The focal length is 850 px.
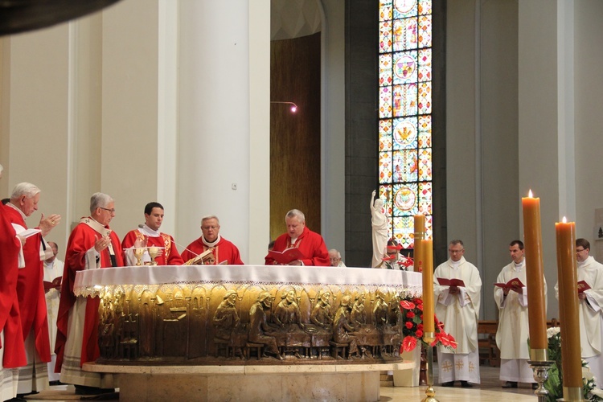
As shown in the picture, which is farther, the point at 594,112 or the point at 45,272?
the point at 594,112

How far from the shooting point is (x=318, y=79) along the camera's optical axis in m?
17.1

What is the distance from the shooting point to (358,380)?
252 inches

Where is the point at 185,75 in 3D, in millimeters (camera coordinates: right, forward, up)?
(-1251, 9133, 1354)

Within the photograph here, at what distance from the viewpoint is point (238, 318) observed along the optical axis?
5883 millimetres

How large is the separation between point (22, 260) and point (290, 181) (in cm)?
1137

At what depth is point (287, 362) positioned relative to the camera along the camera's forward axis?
5812 millimetres

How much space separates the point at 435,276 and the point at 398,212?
547 centimetres

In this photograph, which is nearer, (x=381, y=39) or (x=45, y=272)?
(x=45, y=272)

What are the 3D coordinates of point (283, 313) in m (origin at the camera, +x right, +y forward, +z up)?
(-0.13, 5.91, -0.78)

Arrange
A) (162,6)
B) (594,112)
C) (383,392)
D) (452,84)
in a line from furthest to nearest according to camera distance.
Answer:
(452,84) → (594,112) → (162,6) → (383,392)

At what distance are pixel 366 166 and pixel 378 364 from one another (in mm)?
10612

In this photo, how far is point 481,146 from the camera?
15.2 meters

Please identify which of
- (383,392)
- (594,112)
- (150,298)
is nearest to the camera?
(150,298)

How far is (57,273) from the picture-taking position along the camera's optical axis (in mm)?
9844

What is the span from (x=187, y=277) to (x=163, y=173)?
3.48 m

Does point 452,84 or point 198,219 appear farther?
point 452,84

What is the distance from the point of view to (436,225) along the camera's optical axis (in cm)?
1570

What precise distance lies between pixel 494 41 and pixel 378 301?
389 inches

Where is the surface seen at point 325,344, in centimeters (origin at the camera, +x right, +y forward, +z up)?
(17, 599, -101)

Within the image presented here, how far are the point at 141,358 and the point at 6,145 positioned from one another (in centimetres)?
492

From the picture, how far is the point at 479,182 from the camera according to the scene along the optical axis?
15203 mm

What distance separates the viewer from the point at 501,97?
15023 mm
